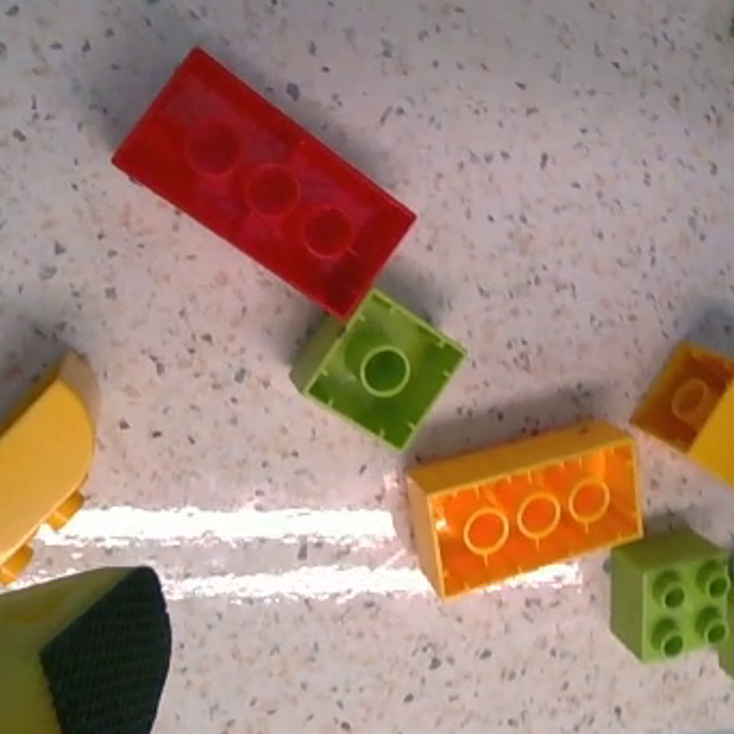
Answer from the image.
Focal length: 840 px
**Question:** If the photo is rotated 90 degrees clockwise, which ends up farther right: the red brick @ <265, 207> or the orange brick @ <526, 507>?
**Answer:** The red brick.

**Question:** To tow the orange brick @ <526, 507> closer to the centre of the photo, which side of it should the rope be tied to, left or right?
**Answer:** Left.

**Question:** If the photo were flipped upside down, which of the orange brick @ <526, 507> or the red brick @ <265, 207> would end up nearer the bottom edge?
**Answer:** The red brick.

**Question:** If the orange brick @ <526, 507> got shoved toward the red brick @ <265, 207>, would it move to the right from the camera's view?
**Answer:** No.

